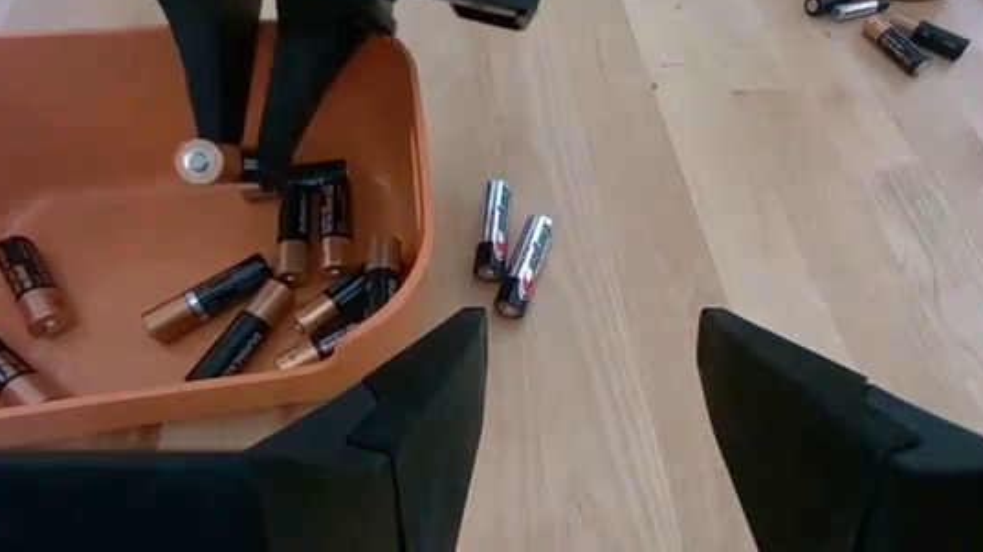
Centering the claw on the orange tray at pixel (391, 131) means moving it 7.8 centimetres left and 0.1 centimetres up.
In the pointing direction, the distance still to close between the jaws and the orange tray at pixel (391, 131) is 16.6 centimetres.
